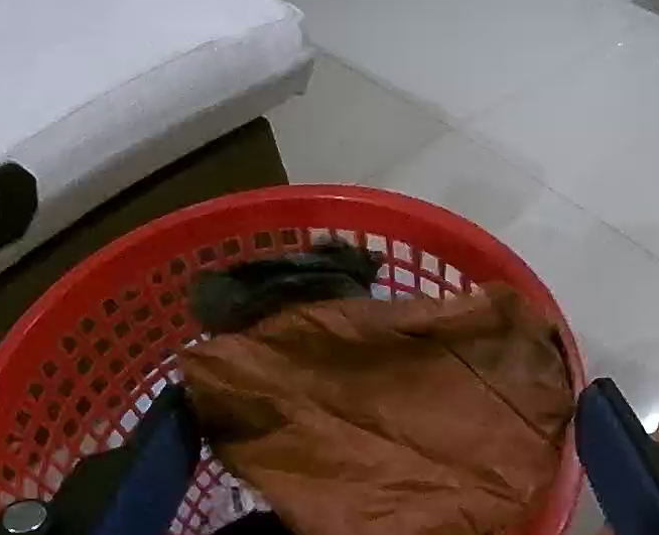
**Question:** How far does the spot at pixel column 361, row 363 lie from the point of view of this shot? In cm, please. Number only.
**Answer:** 11.5

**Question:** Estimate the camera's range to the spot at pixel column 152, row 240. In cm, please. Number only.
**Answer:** 25.5

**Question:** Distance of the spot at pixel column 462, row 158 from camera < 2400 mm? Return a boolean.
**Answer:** True

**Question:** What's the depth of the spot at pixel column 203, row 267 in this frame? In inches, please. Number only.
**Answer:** 10.5

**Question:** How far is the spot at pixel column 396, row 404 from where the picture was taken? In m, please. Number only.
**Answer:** 0.112

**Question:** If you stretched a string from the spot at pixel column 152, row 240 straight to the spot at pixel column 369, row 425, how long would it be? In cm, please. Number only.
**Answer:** 17.0

